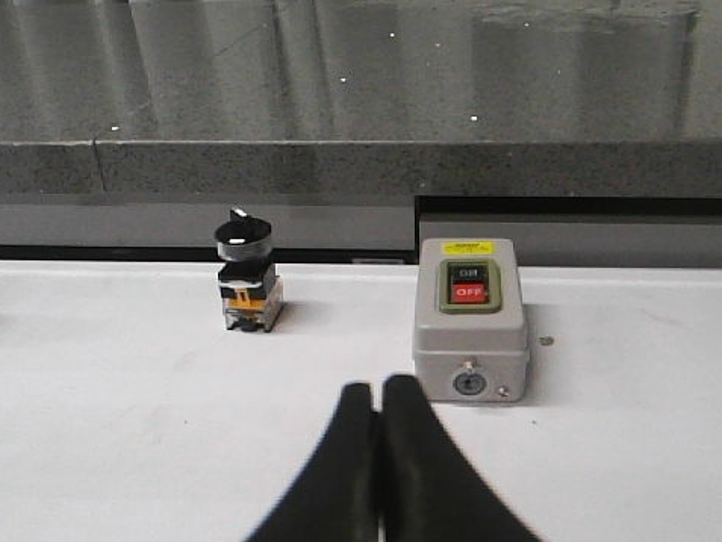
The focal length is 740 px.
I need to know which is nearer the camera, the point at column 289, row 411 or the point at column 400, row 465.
the point at column 400, row 465
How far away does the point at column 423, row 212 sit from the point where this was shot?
53.5 centimetres
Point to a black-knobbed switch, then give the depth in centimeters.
column 248, row 280, 45.3 centimetres
